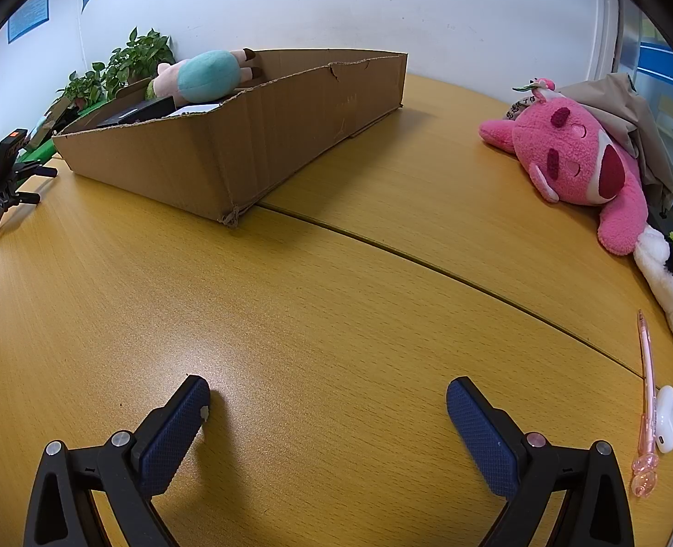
Under 10 cm from the camera, the spot at pixel <349, 109>? True or false?
Answer:
False
I need to know which of the spot at pixel <556, 304> and the spot at pixel <184, 75> is farther from the camera.
Answer:
The spot at pixel <184, 75>
How much greater is the camera distance to the spot at pixel <256, 347> than to the spot at pixel <158, 438>?
Answer:
Approx. 6.9 cm
Tell me how far into the scene the spot at pixel <553, 415> sits, measured from the camera.
Answer:
Approx. 10.2 cm
The spot at pixel <186, 158> — depth?
Answer:
Approx. 14.8 cm
Please determine how far apart the spot at pixel <158, 438> and the spot at pixel <256, 347> are.
Answer:
Approx. 7.2 cm
